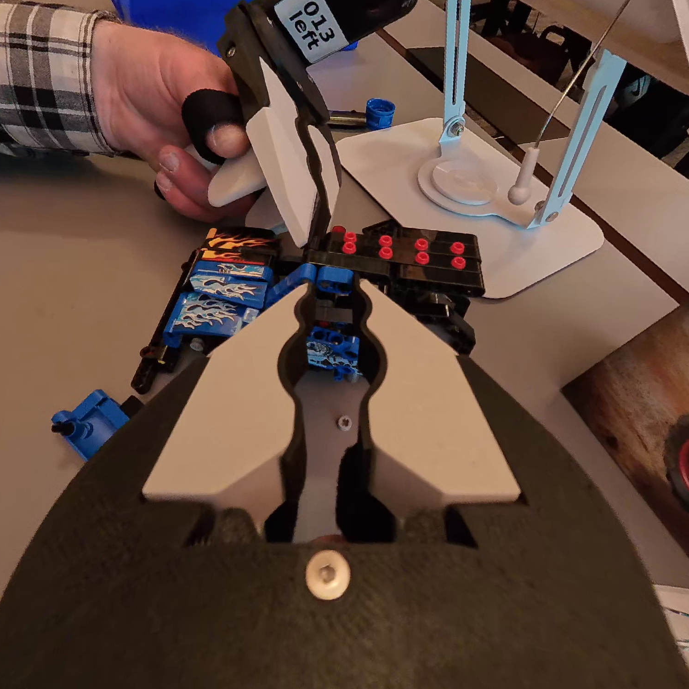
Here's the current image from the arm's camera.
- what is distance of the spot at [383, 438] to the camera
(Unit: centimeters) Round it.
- 7 centimeters
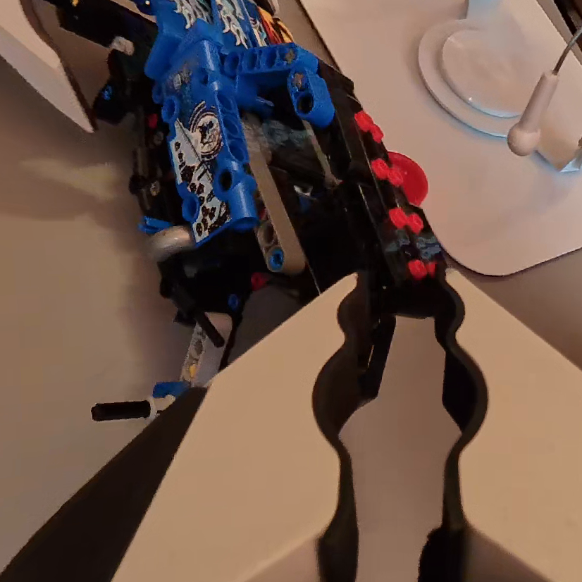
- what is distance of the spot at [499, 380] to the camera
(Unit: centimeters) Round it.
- 9 centimeters
